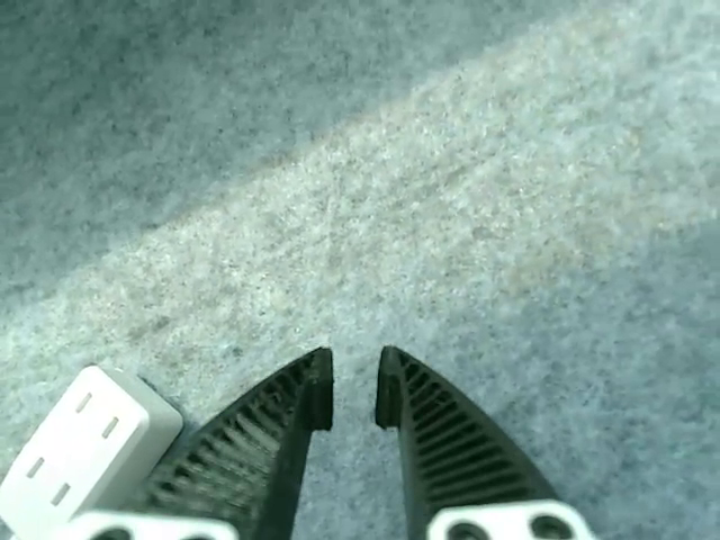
How far away from the viewer does the spot at pixel (405,45) sit? [cm] Approx. 18 cm.
does the spot at pixel (147,43) sit closer to the lens than the spot at pixel (195,207) does No.
At what distance from the camera does the spot at pixel (448,334) appear? [cm] Approx. 15 cm.
the spot at pixel (232,516) further from lens than the spot at pixel (115,167) No.
What distance separates the spot at pixel (523,338) from the camera? [cm] Approx. 14 cm.
